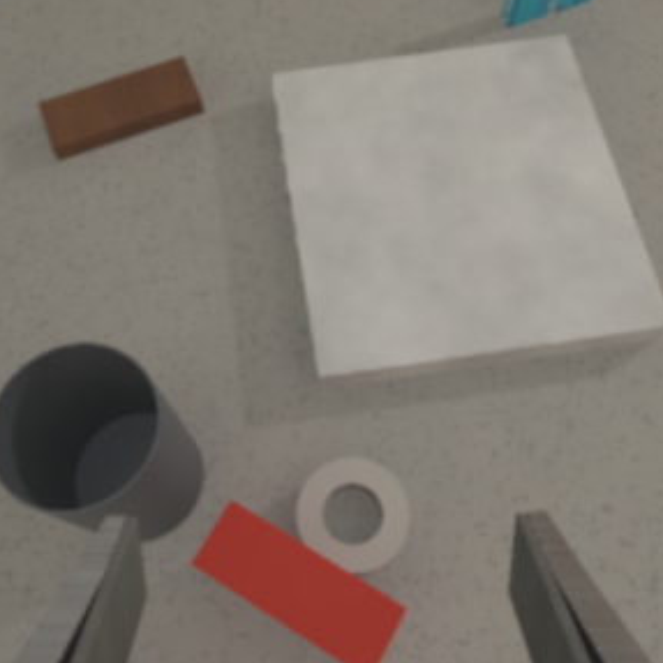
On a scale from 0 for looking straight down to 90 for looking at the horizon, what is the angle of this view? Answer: 22 degrees
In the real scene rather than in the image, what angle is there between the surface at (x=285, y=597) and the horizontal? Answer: 0 degrees
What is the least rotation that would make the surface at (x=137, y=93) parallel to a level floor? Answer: 0 degrees
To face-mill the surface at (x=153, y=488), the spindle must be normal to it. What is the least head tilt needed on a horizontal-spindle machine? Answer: 0 degrees
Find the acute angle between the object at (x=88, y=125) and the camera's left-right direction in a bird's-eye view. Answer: 22 degrees
